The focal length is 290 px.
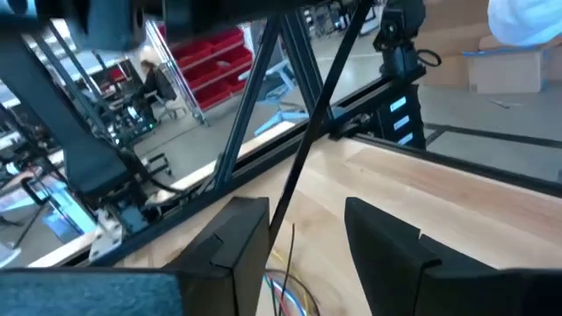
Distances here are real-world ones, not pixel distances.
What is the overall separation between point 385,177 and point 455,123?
1.981m

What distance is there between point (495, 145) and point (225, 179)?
1793mm

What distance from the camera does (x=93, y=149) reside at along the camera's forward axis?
38.7 centimetres

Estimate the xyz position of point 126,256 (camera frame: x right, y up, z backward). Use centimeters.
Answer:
(-24.0, -14.8, -43.3)

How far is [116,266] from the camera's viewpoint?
0.421 metres

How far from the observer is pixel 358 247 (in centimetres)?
9.0

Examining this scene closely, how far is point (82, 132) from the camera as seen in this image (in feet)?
1.229

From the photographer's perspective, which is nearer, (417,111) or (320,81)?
(320,81)

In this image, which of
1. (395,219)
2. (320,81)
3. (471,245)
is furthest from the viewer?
(320,81)

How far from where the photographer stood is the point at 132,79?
129.58 inches

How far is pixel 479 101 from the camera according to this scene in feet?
7.019

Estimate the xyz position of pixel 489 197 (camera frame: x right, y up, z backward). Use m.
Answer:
(0.206, -0.036, -0.281)

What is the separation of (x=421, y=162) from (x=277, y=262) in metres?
0.222

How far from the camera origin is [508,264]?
0.220 metres

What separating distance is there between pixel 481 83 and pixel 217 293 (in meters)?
2.764

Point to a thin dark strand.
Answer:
(291, 247)

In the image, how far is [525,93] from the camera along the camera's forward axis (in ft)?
6.569

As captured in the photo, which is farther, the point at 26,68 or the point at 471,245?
the point at 26,68
